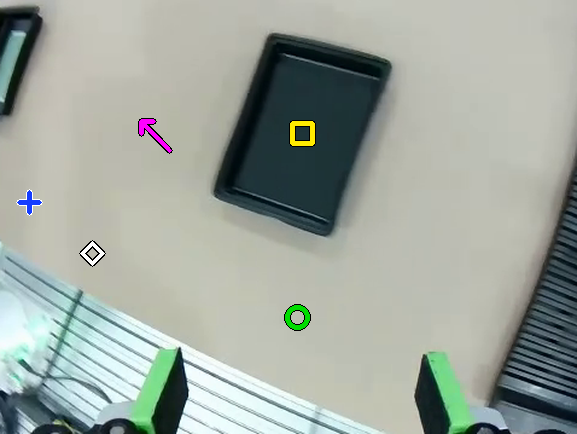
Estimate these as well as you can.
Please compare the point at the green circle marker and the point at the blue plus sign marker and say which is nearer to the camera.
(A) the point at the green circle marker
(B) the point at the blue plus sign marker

A

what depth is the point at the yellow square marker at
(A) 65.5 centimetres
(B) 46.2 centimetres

B

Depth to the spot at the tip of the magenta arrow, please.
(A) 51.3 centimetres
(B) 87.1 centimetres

A

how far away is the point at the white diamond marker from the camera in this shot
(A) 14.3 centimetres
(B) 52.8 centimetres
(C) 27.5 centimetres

B

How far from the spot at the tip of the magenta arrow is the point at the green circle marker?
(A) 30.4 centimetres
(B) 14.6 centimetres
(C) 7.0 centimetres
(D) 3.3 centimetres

A

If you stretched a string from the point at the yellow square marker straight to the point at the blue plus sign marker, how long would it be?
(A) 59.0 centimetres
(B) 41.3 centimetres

B

